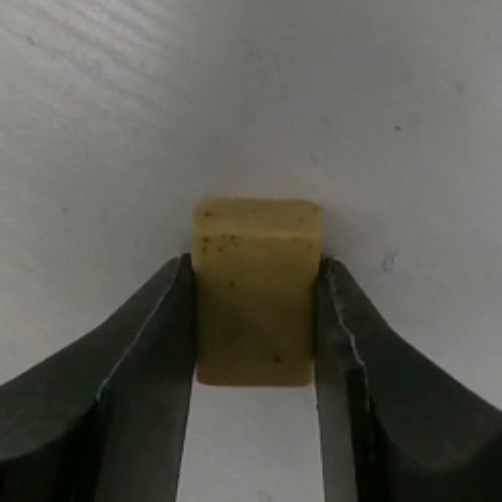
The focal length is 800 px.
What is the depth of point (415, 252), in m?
0.146
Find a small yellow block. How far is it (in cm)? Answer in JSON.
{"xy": [256, 258], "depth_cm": 13.5}
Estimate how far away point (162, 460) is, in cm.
10.6
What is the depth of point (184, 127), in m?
0.136
